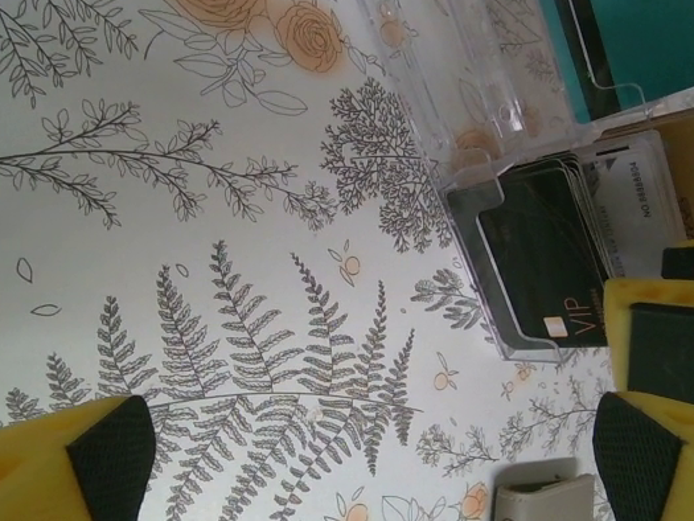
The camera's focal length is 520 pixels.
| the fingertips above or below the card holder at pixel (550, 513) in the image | Above. |
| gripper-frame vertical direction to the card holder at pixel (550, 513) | Down. |
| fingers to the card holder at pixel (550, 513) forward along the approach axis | 0.099 metres. |
